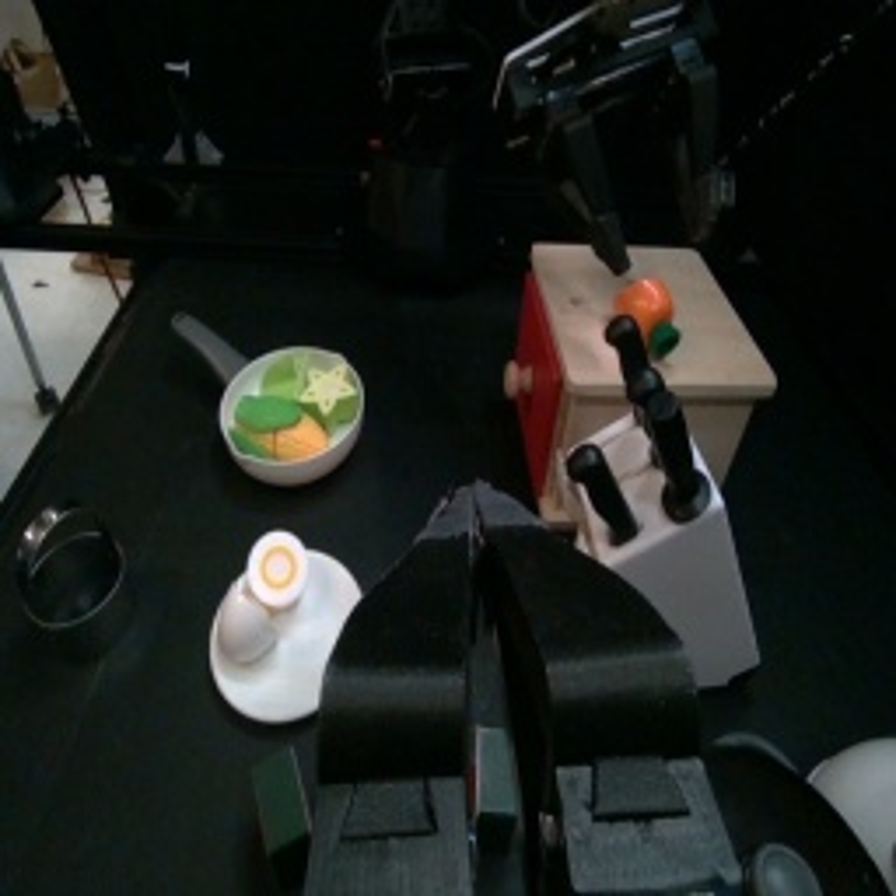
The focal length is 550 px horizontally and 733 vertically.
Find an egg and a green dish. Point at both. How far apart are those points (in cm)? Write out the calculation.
Egg: pixel (274, 603), depth: about 35.7 cm
Green dish: pixel (292, 407), depth: about 50.2 cm
Offset in the image plane: about 10.7 cm
Depth offset = 50.2 - 35.7 = 14.5 cm
Total distance = sqrt(offset in the image plane^2 + depth offset^2) = sqrt(10.7^2 + 14.5^2) = 18.0 cm
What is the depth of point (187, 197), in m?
0.807
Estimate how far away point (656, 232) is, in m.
0.800
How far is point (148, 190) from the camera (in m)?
0.801
